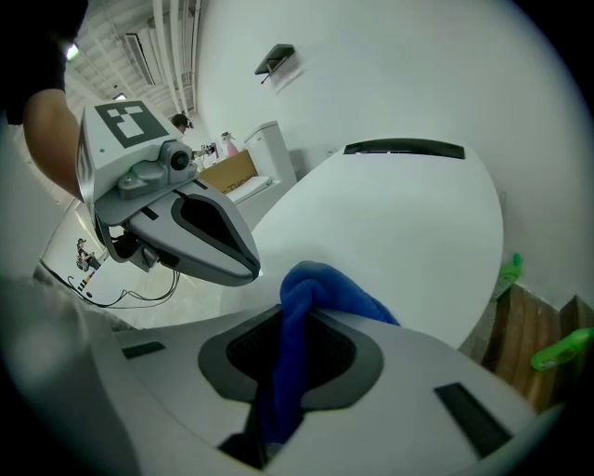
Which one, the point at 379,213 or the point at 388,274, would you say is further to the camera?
the point at 379,213

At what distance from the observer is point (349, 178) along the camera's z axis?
0.258 meters

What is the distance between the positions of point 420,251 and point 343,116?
68.0 centimetres

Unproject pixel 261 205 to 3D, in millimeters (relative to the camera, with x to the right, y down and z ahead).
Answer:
(-217, -195, 824)

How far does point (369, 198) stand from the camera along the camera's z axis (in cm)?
19.8

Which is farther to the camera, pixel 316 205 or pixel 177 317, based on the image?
pixel 177 317

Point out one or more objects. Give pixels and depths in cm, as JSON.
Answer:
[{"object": "cloth", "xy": [305, 298], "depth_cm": 9.8}, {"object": "lid", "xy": [391, 223], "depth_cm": 15.3}]

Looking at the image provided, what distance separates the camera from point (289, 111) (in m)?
0.704

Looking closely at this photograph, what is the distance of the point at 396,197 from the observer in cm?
17.5

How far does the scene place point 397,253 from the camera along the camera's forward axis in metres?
0.126

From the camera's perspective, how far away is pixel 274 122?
25.41 inches

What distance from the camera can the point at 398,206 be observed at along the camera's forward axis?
163 mm

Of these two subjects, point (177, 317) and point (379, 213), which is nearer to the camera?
point (379, 213)

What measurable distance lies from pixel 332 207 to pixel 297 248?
0.295ft

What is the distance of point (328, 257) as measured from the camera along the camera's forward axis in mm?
159

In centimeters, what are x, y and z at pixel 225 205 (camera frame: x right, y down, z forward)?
(-7.3, -3.3, 13.3)

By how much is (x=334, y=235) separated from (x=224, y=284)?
0.449 feet

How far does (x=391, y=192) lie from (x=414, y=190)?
36 mm
